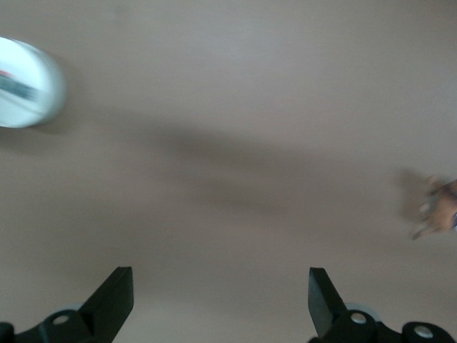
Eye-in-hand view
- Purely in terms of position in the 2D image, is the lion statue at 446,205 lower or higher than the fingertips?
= higher
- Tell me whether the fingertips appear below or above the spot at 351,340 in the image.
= above
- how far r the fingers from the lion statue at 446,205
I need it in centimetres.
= 44.0
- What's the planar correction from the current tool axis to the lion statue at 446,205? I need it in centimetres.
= right: 32.8 / down: 3.1
